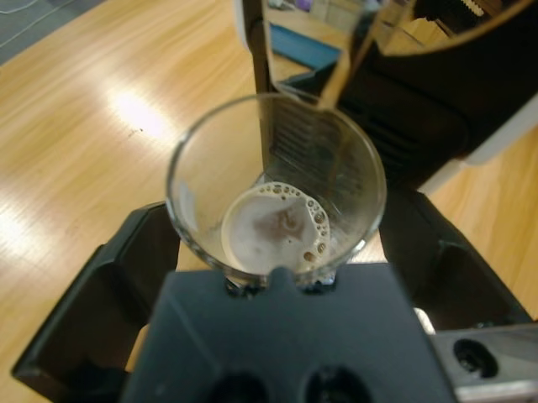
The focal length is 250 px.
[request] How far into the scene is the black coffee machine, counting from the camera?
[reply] The range from the camera to the black coffee machine is 1.9 inches.
